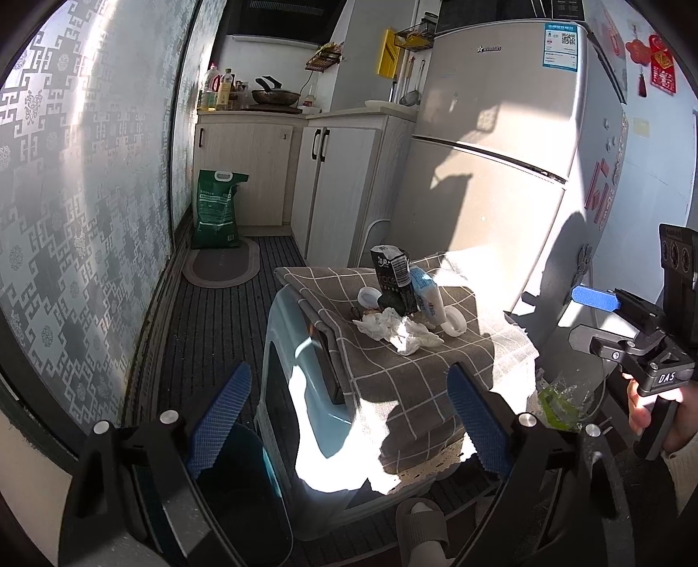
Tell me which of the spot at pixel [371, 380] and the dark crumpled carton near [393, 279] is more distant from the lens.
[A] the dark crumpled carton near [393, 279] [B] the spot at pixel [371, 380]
A
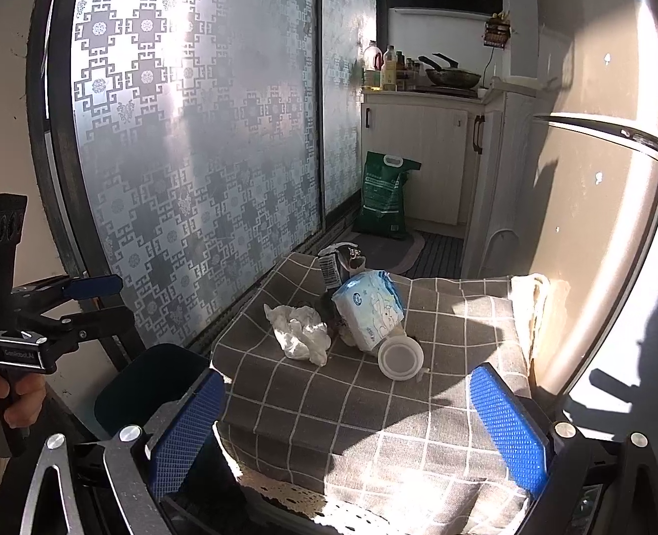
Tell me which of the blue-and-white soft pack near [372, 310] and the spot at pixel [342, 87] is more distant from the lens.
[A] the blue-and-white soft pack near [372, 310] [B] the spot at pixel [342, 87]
B
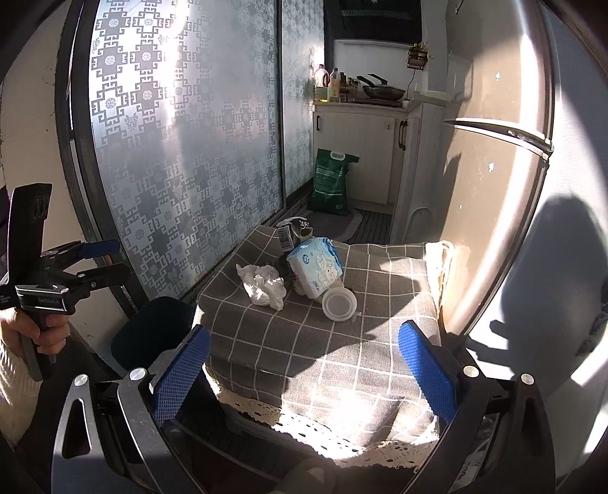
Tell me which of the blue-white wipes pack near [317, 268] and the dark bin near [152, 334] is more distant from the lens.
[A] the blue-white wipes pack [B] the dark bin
B
